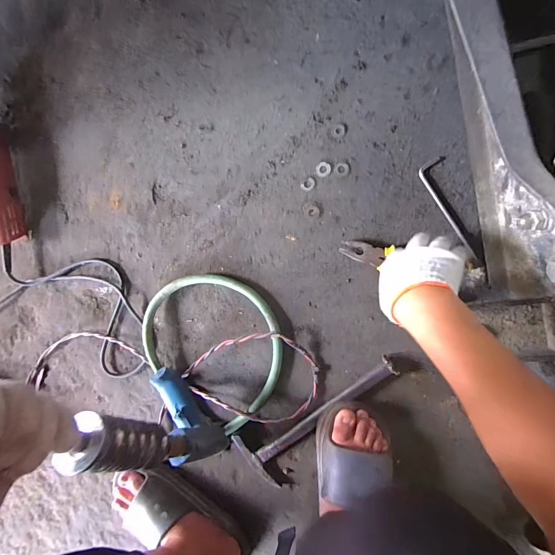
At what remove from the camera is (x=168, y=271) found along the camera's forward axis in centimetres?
60.0

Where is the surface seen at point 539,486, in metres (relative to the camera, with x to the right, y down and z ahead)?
(0.222, 0.177, 0.284)

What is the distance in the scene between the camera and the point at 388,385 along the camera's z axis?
553mm

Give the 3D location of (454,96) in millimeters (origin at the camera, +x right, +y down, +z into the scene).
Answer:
(267, -273, 504)

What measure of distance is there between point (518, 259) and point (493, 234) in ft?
0.17

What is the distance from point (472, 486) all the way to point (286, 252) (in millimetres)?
473

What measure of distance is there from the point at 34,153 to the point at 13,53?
185 mm

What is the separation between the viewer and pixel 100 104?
587 mm

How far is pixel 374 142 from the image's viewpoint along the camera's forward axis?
0.53 meters

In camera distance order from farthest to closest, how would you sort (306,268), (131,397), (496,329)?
1. (131,397)
2. (306,268)
3. (496,329)

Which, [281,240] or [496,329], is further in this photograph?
[281,240]

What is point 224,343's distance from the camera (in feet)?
1.86

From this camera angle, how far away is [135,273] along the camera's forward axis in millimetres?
610

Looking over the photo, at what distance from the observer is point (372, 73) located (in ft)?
1.70

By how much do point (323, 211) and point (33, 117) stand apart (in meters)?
0.55

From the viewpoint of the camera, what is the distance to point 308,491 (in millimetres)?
585

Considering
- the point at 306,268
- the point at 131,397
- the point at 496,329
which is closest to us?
the point at 496,329

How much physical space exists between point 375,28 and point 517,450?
0.58 meters

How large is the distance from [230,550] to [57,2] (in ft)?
3.22

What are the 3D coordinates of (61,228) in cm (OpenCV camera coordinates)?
(-39.7, -9.1, 61.7)

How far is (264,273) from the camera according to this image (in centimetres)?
57.7

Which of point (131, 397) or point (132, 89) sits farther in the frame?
point (131, 397)
